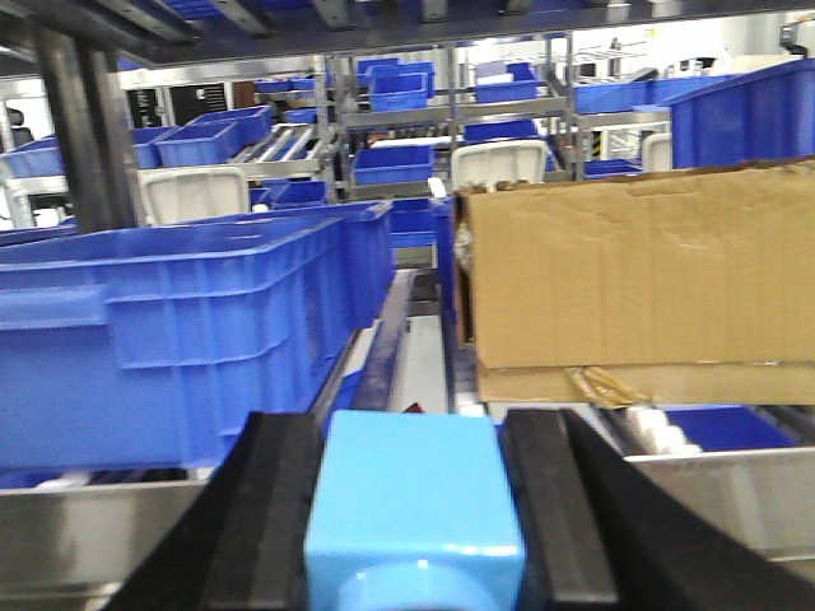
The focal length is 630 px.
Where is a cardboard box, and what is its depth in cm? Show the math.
Pixel: (637, 279)
Edges: (634, 177), (634, 401)
Span in pixels = 401 − 177 = 224 px
True span ≈ 18.6 cm
Distance from the camera = focal length × true span / span in pixels = 630 × 18.6 / 224 = 52.3 cm
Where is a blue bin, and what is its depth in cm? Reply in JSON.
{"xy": [166, 345], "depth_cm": 42.7}
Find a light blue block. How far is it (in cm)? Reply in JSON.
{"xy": [413, 490], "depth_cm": 8.9}
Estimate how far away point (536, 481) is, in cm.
9.0
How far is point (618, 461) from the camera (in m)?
0.09
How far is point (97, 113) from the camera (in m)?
0.94
